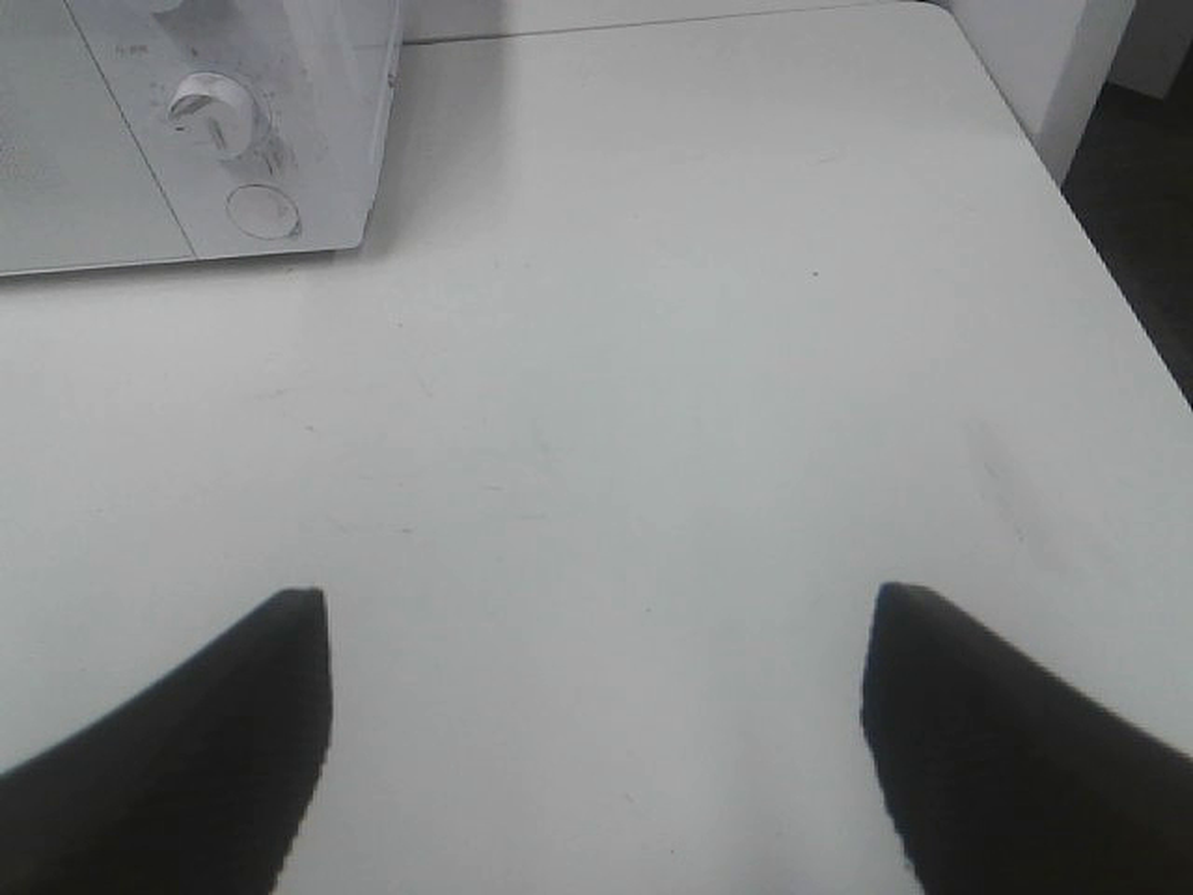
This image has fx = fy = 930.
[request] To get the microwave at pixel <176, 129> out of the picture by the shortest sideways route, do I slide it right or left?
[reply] left
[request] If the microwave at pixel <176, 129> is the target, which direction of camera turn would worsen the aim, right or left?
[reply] right
